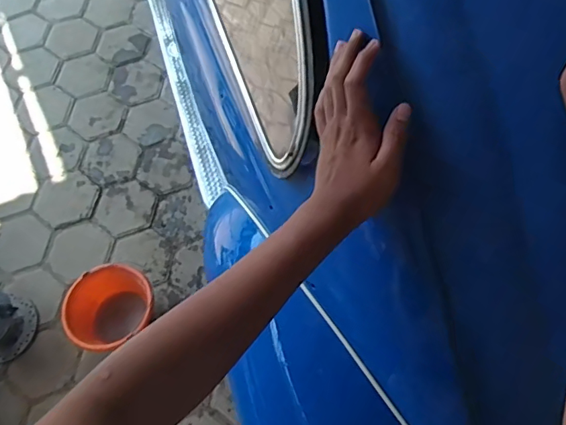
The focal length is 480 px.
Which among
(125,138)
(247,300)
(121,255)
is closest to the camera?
(247,300)

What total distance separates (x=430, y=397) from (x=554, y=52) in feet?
1.42

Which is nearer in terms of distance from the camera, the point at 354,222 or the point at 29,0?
the point at 354,222

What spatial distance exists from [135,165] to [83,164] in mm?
187

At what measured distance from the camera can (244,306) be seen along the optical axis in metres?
0.39

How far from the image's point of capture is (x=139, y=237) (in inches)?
62.88

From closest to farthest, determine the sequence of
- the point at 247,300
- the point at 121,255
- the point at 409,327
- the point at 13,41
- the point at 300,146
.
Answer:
the point at 247,300, the point at 300,146, the point at 409,327, the point at 121,255, the point at 13,41

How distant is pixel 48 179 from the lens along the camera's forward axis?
1692 millimetres

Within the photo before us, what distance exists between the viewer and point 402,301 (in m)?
0.65

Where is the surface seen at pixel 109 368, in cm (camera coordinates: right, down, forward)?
(-12.3, 11.0, 34.1)

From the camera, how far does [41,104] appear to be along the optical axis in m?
1.79

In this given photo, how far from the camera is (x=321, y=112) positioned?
1.502 ft

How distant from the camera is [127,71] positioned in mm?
1862

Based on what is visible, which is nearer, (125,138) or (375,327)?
(375,327)

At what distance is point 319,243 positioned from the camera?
415 millimetres

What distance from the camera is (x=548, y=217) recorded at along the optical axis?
0.42 meters

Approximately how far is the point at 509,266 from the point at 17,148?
1782 mm

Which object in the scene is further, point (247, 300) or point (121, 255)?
point (121, 255)

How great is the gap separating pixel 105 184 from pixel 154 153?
0.658 feet

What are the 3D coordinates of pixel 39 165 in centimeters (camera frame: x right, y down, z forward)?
(-86.8, -16.8, 172.6)

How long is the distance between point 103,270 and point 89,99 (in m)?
0.75

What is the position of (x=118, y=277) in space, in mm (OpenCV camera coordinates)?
(-487, 192, 1427)

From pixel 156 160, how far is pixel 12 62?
73.7 centimetres
